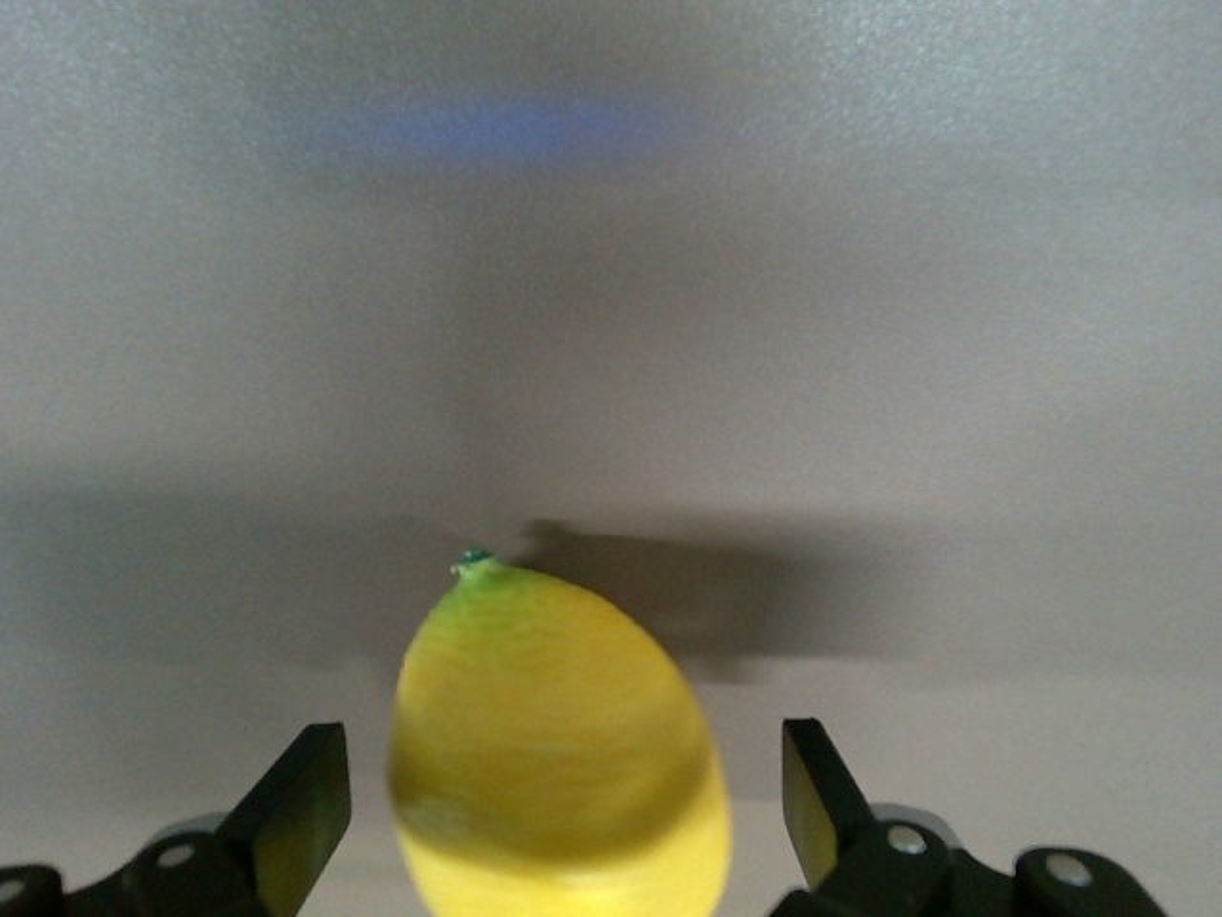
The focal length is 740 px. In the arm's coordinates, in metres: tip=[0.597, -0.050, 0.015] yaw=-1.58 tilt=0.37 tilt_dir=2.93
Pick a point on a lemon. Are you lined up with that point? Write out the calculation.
Lemon: at (558, 782)
Spot straight below the gripper: (575, 680)
Gap right in the picture: about 0.003 m
Gap up in the picture: about 0.020 m (measured parallel to the ground, though from here the point appears below the landing spot)
Picture right, in the arm's axes = (cos(yaw), sin(yaw)) = (cos(-1.58), sin(-1.58)) = (-0.009, -1.000)
Picture up, in the arm's axes = (-sin(yaw), cos(yaw)) = (1.000, -0.009)
Move = gap right * picture right + gap up * picture up = 0.003 * (-0.009, -1.000) + 0.020 * (1.000, -0.009) = (0.020, -0.003) m
Goal = tip + move = (0.597, -0.050) + (0.020, -0.003) = (0.617, -0.053) m
Length of the move = sqrt(0.020^2 + (-0.003)^2) = 0.02022 m
Lined up (within 0.02 m)? 0.02022 >= 0.02, so no
